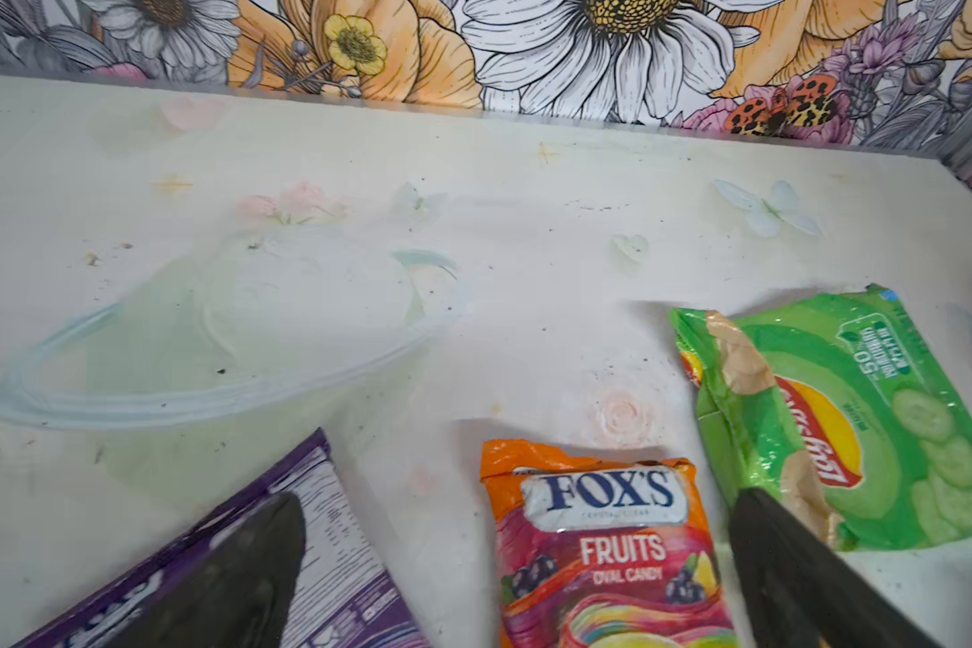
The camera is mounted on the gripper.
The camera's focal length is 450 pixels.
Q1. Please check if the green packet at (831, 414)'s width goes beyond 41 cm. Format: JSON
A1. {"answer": false}

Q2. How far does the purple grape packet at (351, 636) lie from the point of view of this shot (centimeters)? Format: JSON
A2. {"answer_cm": 19.2}

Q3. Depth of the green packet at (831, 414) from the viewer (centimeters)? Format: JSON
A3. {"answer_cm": 31.7}

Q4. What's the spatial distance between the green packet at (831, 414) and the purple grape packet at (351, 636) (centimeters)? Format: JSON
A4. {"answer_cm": 31.9}

